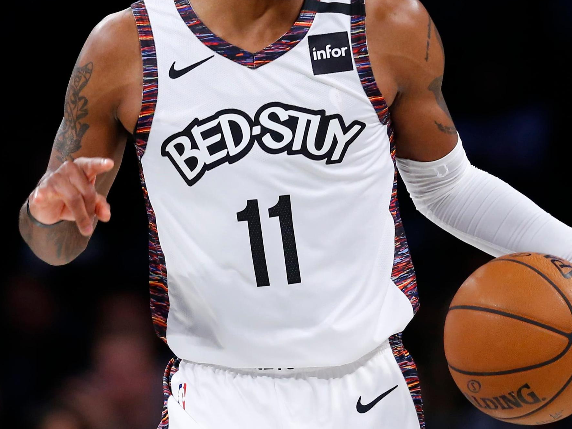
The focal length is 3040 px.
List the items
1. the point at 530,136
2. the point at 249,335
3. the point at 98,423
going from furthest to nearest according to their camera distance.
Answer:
the point at 530,136, the point at 98,423, the point at 249,335

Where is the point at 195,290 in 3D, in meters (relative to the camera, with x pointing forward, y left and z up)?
(7.86, 0.24, -0.20)

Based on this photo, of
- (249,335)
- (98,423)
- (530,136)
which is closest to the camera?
(249,335)

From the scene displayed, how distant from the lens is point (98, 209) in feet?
23.8

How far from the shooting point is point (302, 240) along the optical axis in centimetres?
773

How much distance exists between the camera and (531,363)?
25.1 feet

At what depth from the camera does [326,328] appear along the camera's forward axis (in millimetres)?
7679

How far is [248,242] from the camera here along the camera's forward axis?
7731 millimetres

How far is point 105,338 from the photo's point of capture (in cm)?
1633

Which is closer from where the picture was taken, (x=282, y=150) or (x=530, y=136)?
(x=282, y=150)

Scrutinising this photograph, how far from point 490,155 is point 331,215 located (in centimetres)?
1052

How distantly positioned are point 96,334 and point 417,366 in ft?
6.67

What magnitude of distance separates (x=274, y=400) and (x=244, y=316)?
226 millimetres

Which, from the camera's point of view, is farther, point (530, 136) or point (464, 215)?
point (530, 136)

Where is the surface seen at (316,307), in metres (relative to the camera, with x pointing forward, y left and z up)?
(7.72, -0.08, -0.24)

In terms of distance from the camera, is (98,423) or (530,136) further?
(530,136)

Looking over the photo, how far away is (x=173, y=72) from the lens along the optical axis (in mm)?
7936

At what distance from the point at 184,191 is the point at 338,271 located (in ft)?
1.50

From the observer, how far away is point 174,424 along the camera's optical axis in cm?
792

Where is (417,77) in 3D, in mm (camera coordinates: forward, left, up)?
(7998, -346, 359)

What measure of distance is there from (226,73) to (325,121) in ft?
0.99

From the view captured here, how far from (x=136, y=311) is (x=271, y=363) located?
9334 mm

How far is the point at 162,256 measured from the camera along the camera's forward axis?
8.07 metres
